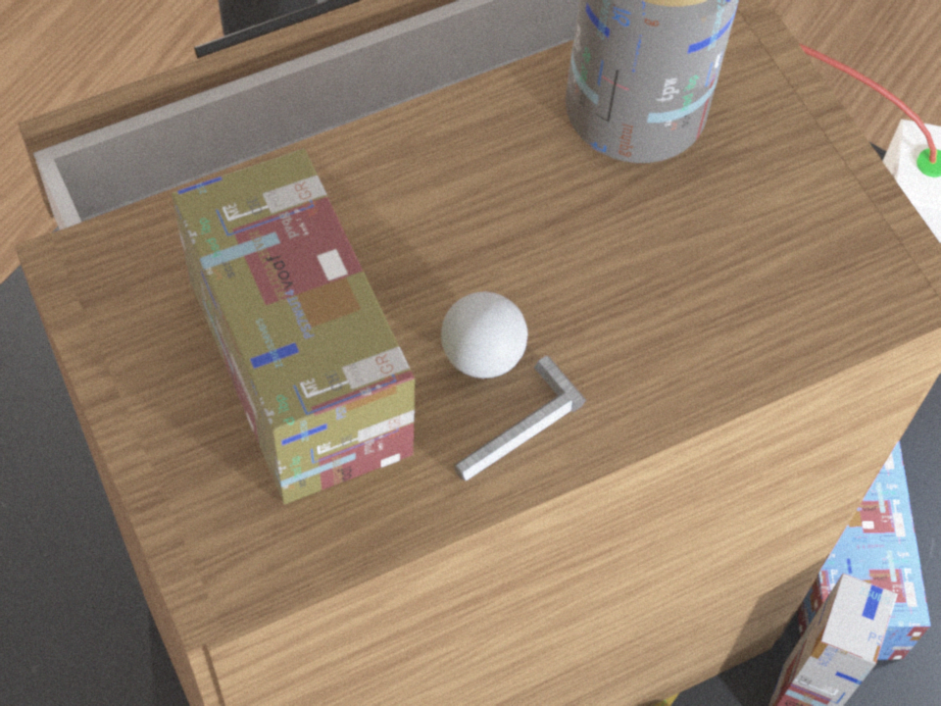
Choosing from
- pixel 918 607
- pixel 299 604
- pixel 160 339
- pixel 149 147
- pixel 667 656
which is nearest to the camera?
pixel 299 604

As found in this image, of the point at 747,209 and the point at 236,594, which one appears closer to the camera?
the point at 236,594

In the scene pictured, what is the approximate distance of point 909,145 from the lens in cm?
140.4

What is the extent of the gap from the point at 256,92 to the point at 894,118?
1.609m

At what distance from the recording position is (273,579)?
75.4 cm

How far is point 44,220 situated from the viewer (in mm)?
2234

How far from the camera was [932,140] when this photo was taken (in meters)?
1.371

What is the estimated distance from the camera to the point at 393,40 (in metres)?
0.944

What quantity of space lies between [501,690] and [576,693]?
109mm

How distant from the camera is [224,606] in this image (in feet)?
2.453

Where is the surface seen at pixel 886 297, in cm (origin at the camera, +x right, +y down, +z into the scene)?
(20.3, -2.7, 83.5)

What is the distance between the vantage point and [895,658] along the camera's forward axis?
1.275 meters

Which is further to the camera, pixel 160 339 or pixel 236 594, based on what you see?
pixel 160 339

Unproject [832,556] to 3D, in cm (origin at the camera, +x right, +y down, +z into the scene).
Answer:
(26.1, 14.6, 123.3)

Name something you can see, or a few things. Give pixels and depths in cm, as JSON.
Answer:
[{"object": "box", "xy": [836, 646], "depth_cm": 107.3}, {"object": "ball", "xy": [483, 334], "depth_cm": 77.3}]

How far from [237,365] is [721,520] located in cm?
31.3

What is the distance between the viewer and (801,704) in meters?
1.175

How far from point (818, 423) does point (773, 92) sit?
6.83 inches
